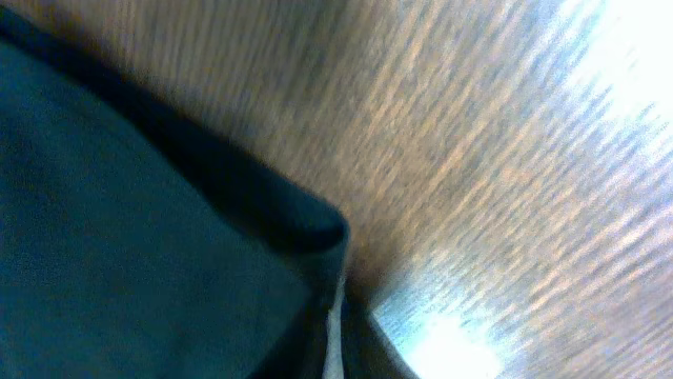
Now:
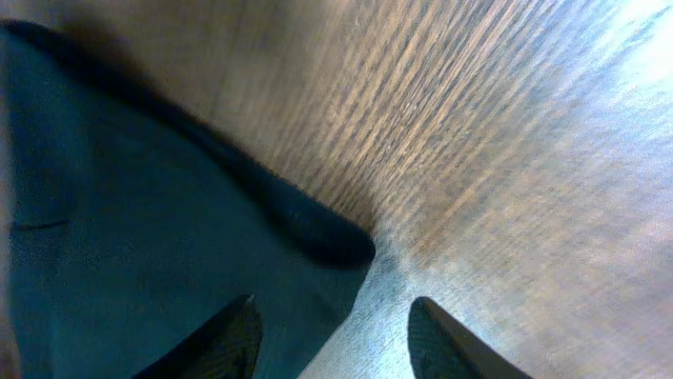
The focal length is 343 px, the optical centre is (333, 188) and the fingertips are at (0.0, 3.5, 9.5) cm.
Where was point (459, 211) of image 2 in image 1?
[446, 179]
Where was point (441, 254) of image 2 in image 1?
[427, 238]
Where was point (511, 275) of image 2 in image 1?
[518, 263]
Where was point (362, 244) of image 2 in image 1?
[332, 223]
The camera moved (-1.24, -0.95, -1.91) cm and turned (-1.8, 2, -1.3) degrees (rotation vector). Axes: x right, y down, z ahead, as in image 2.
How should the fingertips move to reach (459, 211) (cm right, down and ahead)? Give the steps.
In image 1: (446, 179)
Lens distortion: small
With the camera's turn undone = (446, 179) rotated by (1.8, -2, 1.3) degrees = (433, 171)
Shift in y = 171 − 211 = -40 px
Pixels from centre = 171 − 188 = -17 px
Depth = (focal length × move down − pixels from centre × move ahead) ÷ shift = (343 × (-0.95) − (-17) × (-1.91)) ÷ (-40) = (-325.85 − 32.47) ÷ (-40) = -358.32 ÷ (-40) = 9.0 cm
Right of the camera = (x − centre x) × depth ÷ focal length = (459 − 333) × 9.0 ÷ 343 = 3.3 cm
Down from the camera = (y − centre y) × depth ÷ focal length = (211 − 188) × 9.0 ÷ 343 = 0.6 cm
From the fingertips = (right, down, depth) − fingertips = (3.3, 0.6, 9.0) − (0.0, 3.5, 9.5) = (3.3, -2.9, -0.5) cm
Between the fingers? no
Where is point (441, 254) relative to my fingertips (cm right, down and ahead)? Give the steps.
In image 1: (427, 238)
Lens distortion: small
With the camera's turn undone = (427, 238) rotated by (1.8, -2, 1.3) degrees = (413, 229)
Shift in x = 413 − 441 = -28 px
Pixels from centre = 413 − 333 = 80 px
Depth = (focal length × move right − pixels from centre × move ahead) ÷ shift = (343 × (-1.24) − 80 × (-1.91)) ÷ (-28) = (-425.32 − (-152.8)) ÷ (-28) = -272.52 ÷ (-28) = 9.7 cm
Right of the camera = (x − centre x) × depth ÷ focal length = (441 − 333) × 9.7 ÷ 343 = 3.1 cm
Down from the camera = (y − centre y) × depth ÷ focal length = (254 − 188) × 9.7 ÷ 343 = 1.9 cm
From the fingertips = (right, down, depth) − fingertips = (3.1, 1.9, 9.7) − (0.0, 3.5, 9.5) = (3.1, -1.6, 0.2) cm
Between the fingers? maybe
